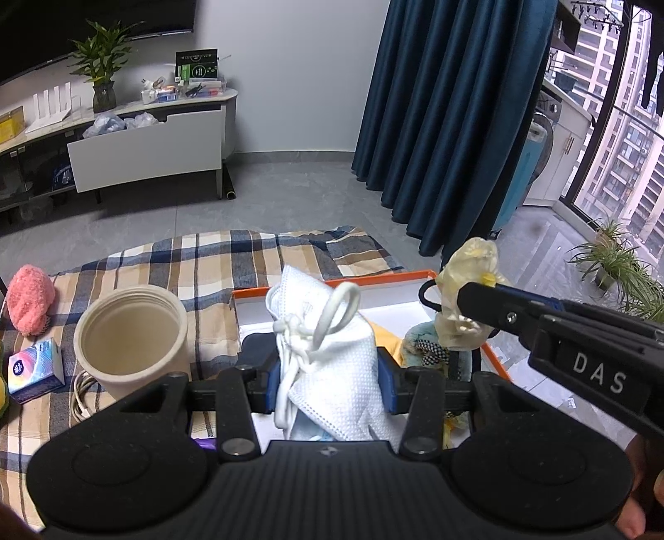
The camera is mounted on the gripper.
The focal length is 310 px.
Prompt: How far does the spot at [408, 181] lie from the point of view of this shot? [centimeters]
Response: 120 cm

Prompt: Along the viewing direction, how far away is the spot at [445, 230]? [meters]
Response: 1.10 m

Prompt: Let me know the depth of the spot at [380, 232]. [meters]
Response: 1.25 m

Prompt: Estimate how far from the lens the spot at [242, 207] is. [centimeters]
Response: 125 cm

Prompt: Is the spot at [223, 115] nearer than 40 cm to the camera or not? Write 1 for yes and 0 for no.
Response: 0

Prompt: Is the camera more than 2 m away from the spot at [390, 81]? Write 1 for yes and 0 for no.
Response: 0

